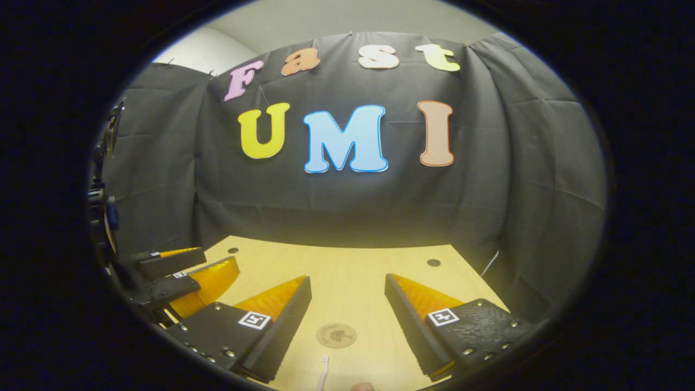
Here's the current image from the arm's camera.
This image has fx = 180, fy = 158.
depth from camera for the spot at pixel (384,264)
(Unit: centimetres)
Roughly 59.0 cm.
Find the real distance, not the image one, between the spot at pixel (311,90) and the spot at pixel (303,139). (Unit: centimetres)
About 28.5 cm apart.
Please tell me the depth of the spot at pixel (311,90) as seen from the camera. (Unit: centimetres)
65.5 cm.
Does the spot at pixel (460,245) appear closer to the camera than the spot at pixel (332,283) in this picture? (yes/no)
no
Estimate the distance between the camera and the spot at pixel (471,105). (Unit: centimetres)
The depth is 49.7 cm.
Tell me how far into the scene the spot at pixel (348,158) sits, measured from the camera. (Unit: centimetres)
Estimated at 69.3 cm.
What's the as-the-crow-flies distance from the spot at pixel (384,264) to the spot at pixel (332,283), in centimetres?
I get 21.2 cm.
